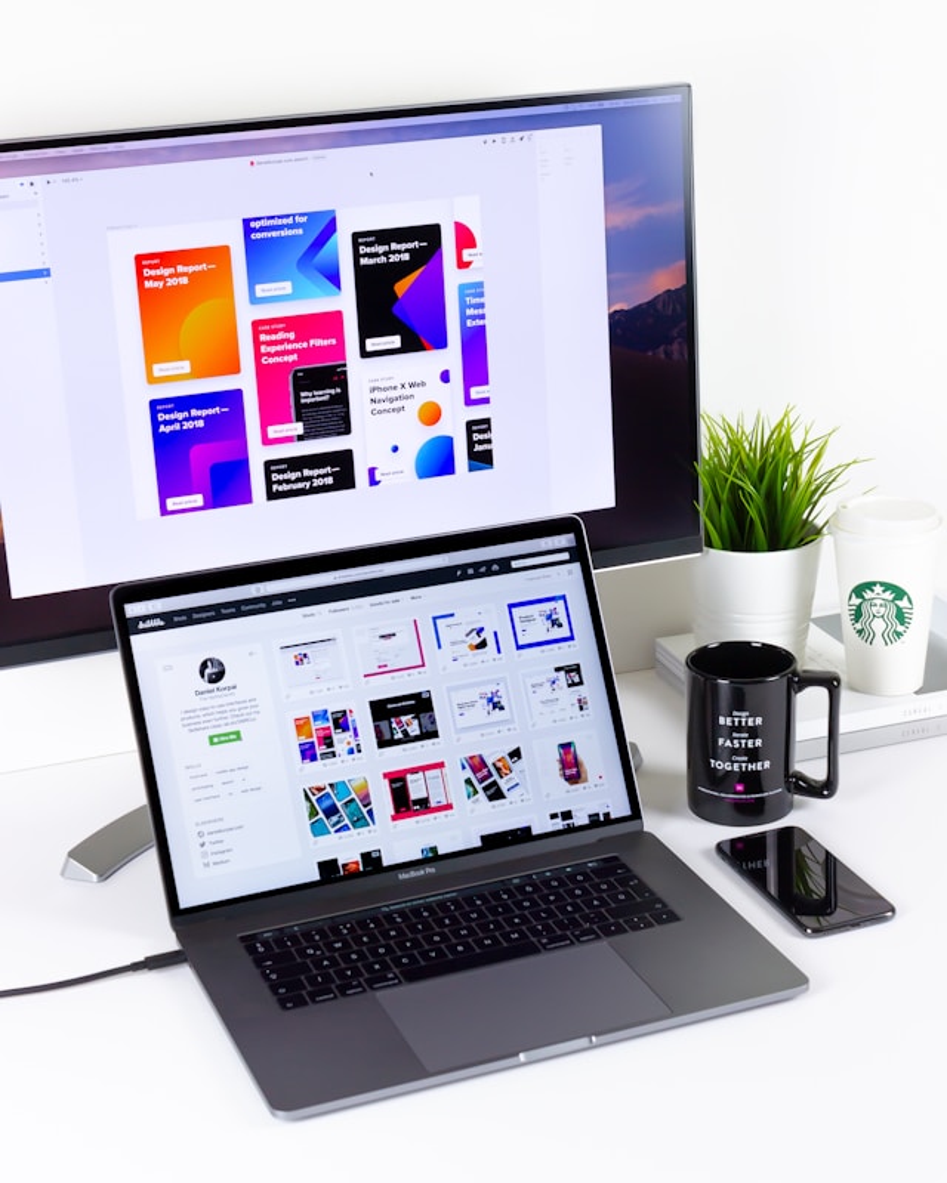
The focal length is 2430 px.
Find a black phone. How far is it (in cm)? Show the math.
Pixel: (805, 880)
Endpoints: (725, 839), (890, 919)
Size in pixels = √((890 - 725)² + (919 - 839)²) = 183 px
Real size ≈ 11.2 cm
Depth = focal length × real size / size in pixels = 2430 × 11.2 / 183 = 148.7 cm
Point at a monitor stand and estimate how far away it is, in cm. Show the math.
Pixel: (138, 839)
Endpoints: (67, 856), (639, 750)
Size in pixels = √((639 - 67)² + (856 - 750)²) = 582 px
Real size ≈ 37.5 cm
Depth = focal length × real size / size in pixels = 2430 × 37.5 / 582 = 156.6 cm
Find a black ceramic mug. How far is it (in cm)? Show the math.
Pixel: (750, 732)
Endpoints: (749, 824), (750, 641)
Size in pixels = √((750 - 749)² + (824 - 641)²) = 183 px
Real size ≈ 11.8 cm
Depth = focal length × real size / size in pixels = 2430 × 11.8 / 183 = 156.7 cm
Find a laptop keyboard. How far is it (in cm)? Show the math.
Pixel: (455, 930)
Endpoints: (259, 969), (653, 892)
Size in pixels = √((653 - 259)² + (969 - 892)²) = 401 px
Real size ≈ 23.9 cm
Depth = focal length × real size / size in pixels = 2430 × 23.9 / 401 = 144.8 cm
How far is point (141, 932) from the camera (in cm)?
148.7
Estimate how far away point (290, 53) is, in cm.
163.0
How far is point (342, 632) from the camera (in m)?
1.503
